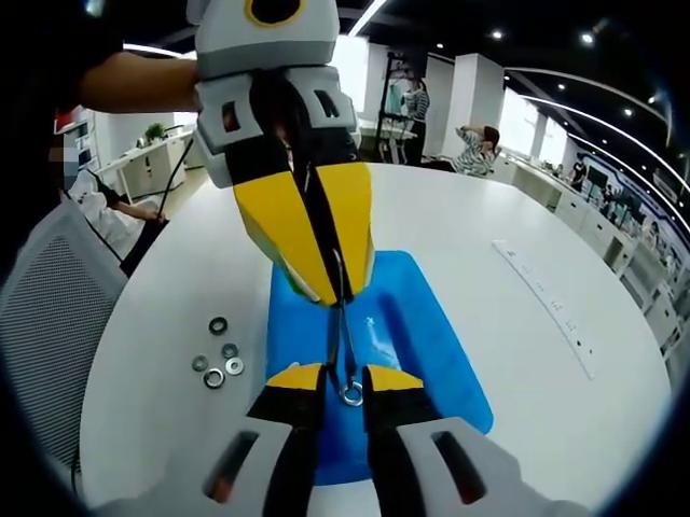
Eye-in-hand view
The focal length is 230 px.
Operator: How much distance separates the camera from the point at (183, 131)? A rough figure will do. Answer in a sentence.
Robot: Relative to the camera, the point at (183, 131) sits at a depth of 2898mm.
Operator: What distance is the point at (498, 183) from the camera at? A rough figure will do. Answer in a sentence.
Robot: The depth at the point at (498, 183) is 757mm.
Operator: How far into the scene is the point at (295, 256), counting from the camera? A rough figure will do. Answer in a sentence.
Robot: The point at (295, 256) appears at a camera distance of 67mm.
